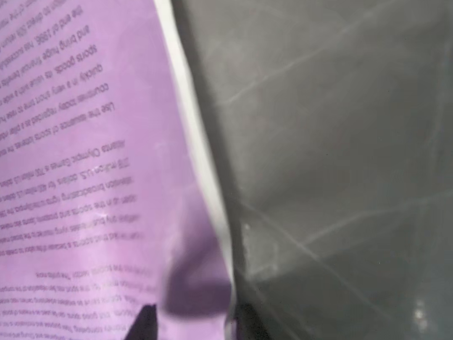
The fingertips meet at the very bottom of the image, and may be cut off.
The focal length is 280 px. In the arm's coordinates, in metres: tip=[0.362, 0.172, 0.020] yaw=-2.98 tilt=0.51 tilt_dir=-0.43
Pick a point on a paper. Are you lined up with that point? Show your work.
Paper: at (5, 62)
Going straight down, the gripper lands at: (199, 303)
Offset right in the image ≈ -0.082 m
Offset up in the image ≈ 0.082 m
Image right, in the arm's axes = (cos(yaw), sin(yaw)) = (cos(-2.98), sin(-2.98)) = (-0.987, -0.161)
Image up, in the arm's axes = (-sin(yaw), cos(yaw)) = (0.161, -0.987)
Move = offset right × image right + offset up × image up = -0.082 × (-0.987, -0.161) + 0.082 × (0.161, -0.987) = (0.094, -0.068) m
Goal = tip + move = (0.362, 0.172) + (0.094, -0.068) = (0.456, 0.104) m
Distance to move = √(0.094² + (-0.068)²) = 0.116 m
Lined up (within 0.02 m)? 0.116 ≥ 0.02, so no
